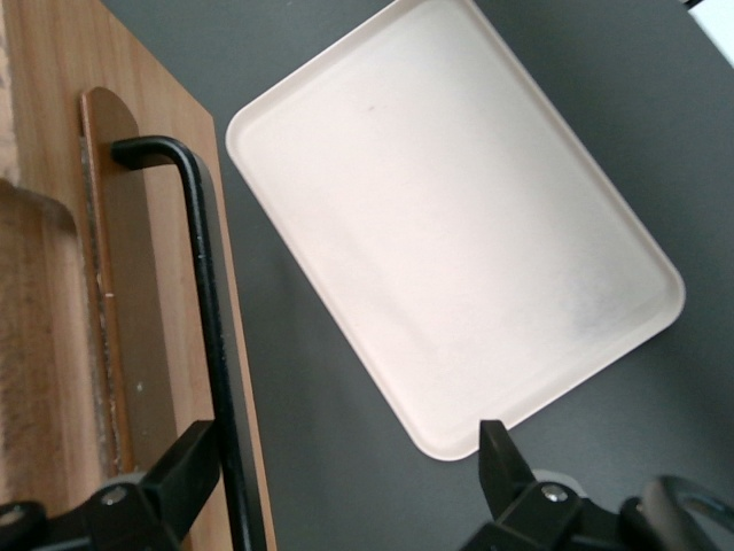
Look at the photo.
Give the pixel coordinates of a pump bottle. I can't tell, because I don't see any pump bottle.
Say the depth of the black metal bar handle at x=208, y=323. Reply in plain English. That's 5.8 inches.
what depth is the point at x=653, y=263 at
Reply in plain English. Maybe 15.4 inches.
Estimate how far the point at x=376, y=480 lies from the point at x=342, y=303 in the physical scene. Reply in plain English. Approximately 6.5 inches.
